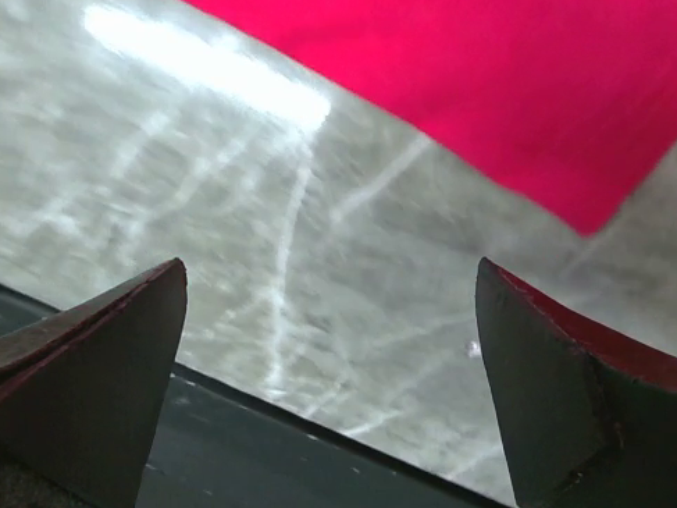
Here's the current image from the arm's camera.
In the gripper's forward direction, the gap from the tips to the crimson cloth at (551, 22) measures 0.085 m.
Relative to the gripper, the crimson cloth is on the right.
